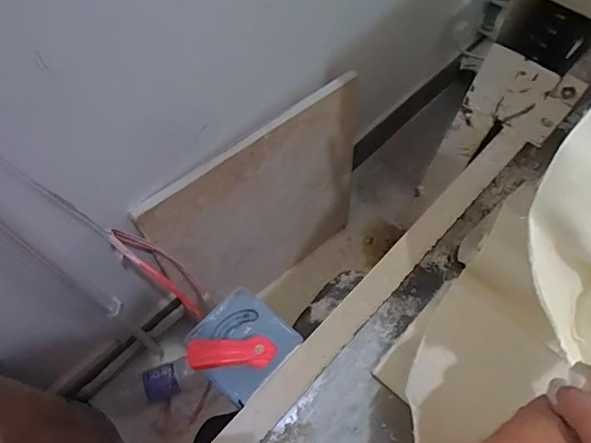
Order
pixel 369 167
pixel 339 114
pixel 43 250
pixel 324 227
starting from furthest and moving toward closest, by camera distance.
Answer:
1. pixel 369 167
2. pixel 324 227
3. pixel 339 114
4. pixel 43 250

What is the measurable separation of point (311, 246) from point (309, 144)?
347 mm

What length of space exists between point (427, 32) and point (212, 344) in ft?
3.720

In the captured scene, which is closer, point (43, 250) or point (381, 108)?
point (43, 250)

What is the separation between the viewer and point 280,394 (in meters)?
0.444

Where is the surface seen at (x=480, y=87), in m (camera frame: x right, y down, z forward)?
(0.241, -0.174, 0.598)

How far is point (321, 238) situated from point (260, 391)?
729 millimetres

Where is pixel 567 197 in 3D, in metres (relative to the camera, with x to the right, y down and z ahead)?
(0.189, -0.016, 0.320)

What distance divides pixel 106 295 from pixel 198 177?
26.9 cm

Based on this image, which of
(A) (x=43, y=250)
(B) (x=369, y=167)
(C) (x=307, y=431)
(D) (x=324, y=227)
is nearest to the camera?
(C) (x=307, y=431)

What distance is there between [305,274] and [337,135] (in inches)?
15.87

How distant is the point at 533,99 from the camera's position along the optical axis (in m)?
0.565

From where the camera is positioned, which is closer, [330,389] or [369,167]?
[330,389]

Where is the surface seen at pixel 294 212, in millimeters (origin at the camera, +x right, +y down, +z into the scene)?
(-2, -19, 984)

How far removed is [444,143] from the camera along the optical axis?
70.2cm

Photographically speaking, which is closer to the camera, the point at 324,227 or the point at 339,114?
the point at 339,114

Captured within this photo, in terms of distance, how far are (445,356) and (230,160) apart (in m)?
0.453

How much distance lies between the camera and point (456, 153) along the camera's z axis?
69.8 centimetres

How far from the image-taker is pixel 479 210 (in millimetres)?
620

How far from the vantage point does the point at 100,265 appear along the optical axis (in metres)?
0.723

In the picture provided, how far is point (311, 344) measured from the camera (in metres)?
0.465

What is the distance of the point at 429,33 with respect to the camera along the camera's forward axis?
125.2 cm

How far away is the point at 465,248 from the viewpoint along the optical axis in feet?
1.893
